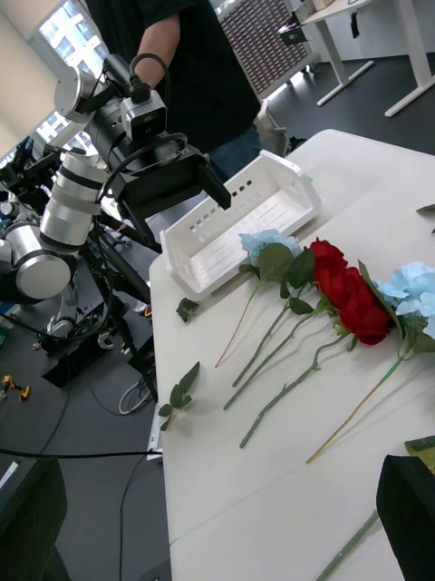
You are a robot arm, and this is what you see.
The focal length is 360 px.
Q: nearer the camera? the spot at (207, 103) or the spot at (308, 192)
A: The spot at (308, 192).
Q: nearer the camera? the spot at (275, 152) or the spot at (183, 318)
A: The spot at (183, 318).
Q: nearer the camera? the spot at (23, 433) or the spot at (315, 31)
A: The spot at (23, 433).
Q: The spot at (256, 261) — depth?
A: 73.3 centimetres.
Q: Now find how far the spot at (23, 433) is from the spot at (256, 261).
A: 255.7 centimetres.
